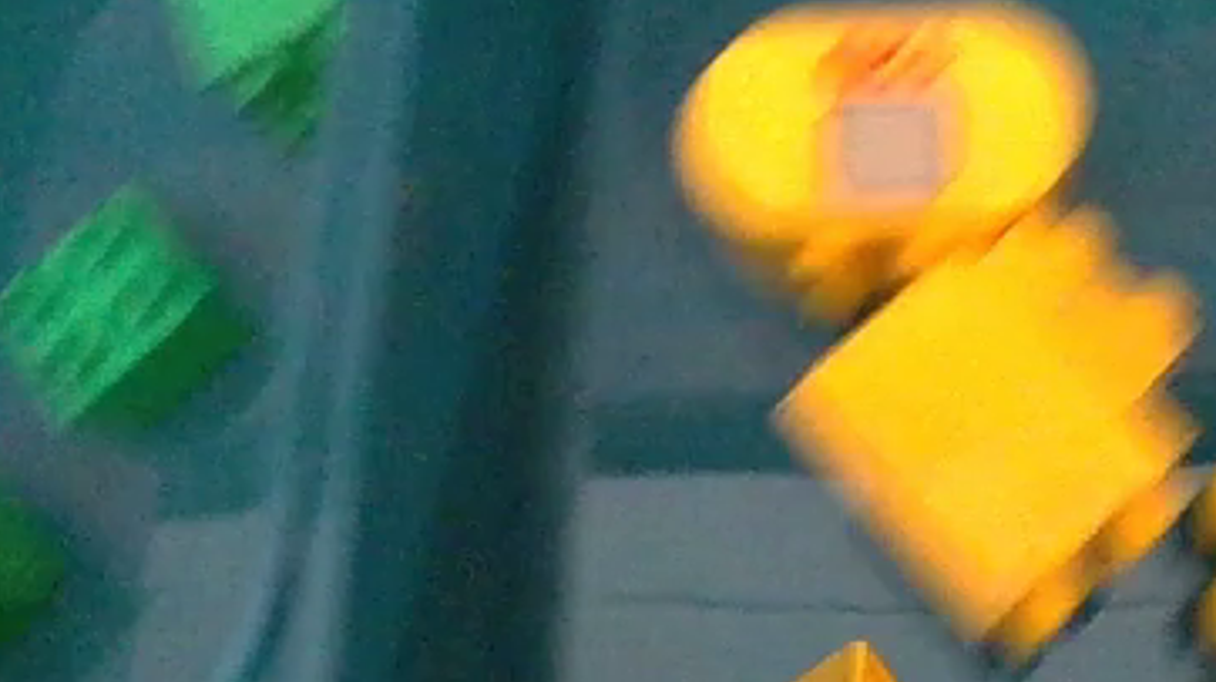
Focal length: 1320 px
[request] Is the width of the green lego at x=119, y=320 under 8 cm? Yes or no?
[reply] yes
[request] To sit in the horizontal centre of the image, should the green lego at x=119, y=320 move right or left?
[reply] right
